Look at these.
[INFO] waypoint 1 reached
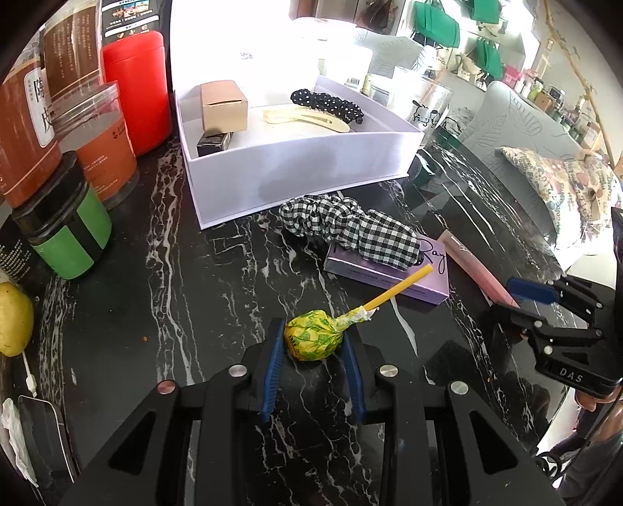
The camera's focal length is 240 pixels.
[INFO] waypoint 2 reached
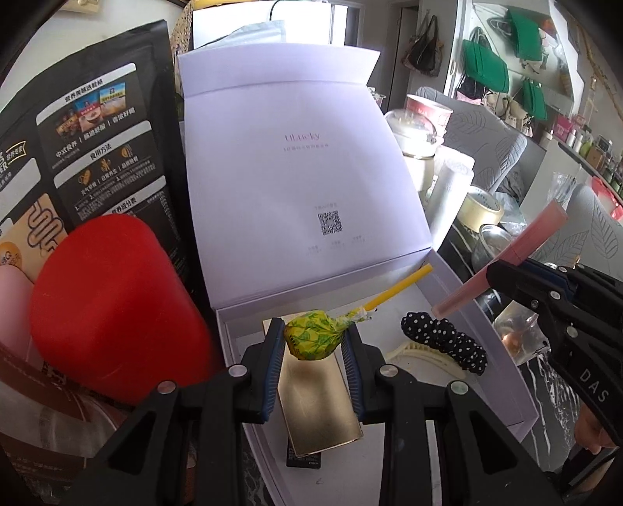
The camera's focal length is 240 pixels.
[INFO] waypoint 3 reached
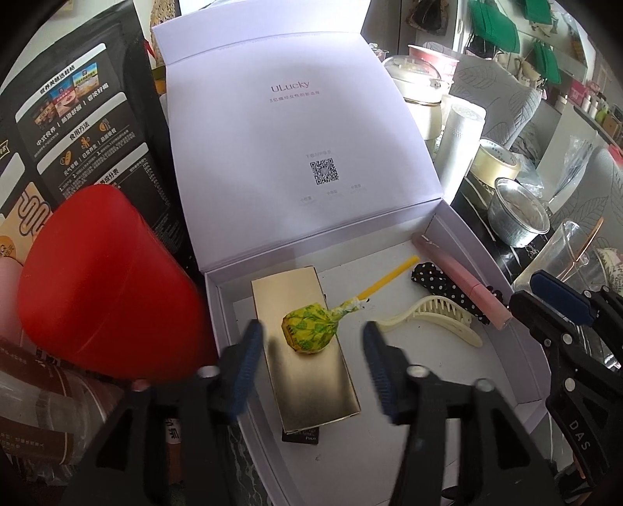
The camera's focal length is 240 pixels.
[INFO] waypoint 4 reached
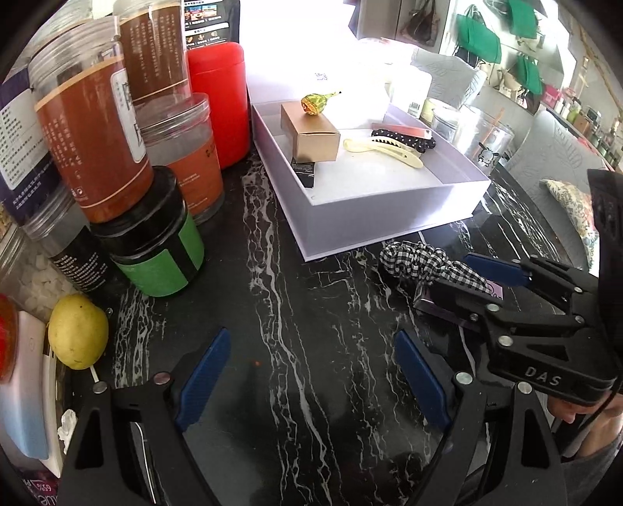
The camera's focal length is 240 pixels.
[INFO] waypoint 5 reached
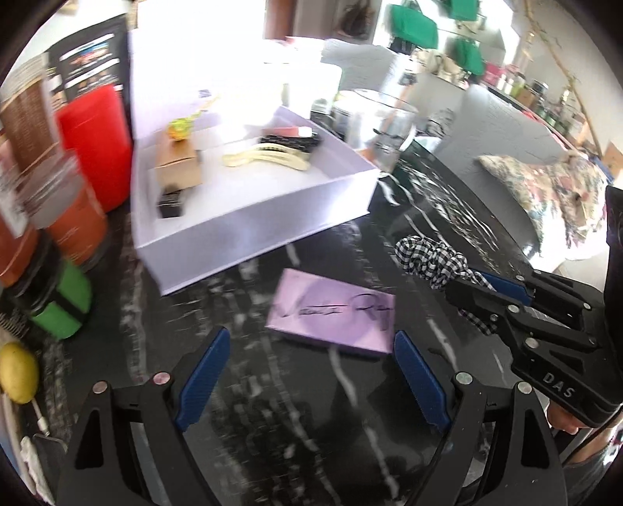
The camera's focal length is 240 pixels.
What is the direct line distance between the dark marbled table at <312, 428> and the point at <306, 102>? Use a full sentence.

The segment joining the dark marbled table at <312, 428> and the point at <306, 102> has a length of 0.467 meters.

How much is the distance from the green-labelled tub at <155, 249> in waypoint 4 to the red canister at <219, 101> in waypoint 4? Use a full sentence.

The distance from the green-labelled tub at <155, 249> in waypoint 4 to the red canister at <219, 101> in waypoint 4 is 0.167 meters.

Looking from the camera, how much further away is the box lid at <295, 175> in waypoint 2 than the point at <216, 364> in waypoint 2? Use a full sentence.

Depth-wise, the box lid at <295, 175> in waypoint 2 exceeds the point at <216, 364> in waypoint 2 by 0.035 meters.

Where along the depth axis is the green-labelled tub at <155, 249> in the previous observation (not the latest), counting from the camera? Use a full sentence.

The distance from the camera to the green-labelled tub at <155, 249> in the previous observation (not the latest) is 0.127 meters.

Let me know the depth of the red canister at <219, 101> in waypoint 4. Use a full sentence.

From where the picture was taken, the red canister at <219, 101> in waypoint 4 is about 0.189 meters away.

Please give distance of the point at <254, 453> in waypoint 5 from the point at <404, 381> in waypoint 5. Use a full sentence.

A string stretched from the point at <254, 453> in waypoint 5 to the point at <404, 381> in waypoint 5 would measure 0.120 meters.

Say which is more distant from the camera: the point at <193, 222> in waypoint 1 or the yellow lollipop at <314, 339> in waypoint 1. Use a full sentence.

Of the pair the point at <193, 222> in waypoint 1 and the yellow lollipop at <314, 339> in waypoint 1, the one farther out is the point at <193, 222> in waypoint 1.

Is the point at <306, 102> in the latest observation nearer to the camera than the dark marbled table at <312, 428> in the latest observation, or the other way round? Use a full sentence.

Of the two, the dark marbled table at <312, 428> in the latest observation and the point at <306, 102> in the latest observation, the one nearest the camera is the dark marbled table at <312, 428> in the latest observation.

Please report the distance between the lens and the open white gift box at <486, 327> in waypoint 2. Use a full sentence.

Measured from the camera, the open white gift box at <486, 327> in waypoint 2 is 0.176 meters away.

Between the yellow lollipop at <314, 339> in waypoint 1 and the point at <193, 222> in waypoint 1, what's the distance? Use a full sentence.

Measured in 3D, the distance from the yellow lollipop at <314, 339> in waypoint 1 to the point at <193, 222> in waypoint 1 is 0.131 meters.

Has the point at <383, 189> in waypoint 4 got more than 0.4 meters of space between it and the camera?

no

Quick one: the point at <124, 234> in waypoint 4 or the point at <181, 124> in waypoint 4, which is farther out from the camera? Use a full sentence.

Of the point at <181, 124> in waypoint 4 and the point at <124, 234> in waypoint 4, the more distant from the viewpoint is the point at <181, 124> in waypoint 4.

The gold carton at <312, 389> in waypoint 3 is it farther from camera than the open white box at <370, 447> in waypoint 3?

no

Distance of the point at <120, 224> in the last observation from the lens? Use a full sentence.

The point at <120, 224> in the last observation lies at roughly 0.211 meters from the camera.

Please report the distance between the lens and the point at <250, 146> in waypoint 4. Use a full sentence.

From the lens, the point at <250, 146> in waypoint 4 is about 0.296 meters away.

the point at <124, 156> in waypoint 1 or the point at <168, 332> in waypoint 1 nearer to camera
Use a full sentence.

For the point at <124, 156> in waypoint 1 versus the point at <168, 332> in waypoint 1, closer to the camera is the point at <168, 332> in waypoint 1.

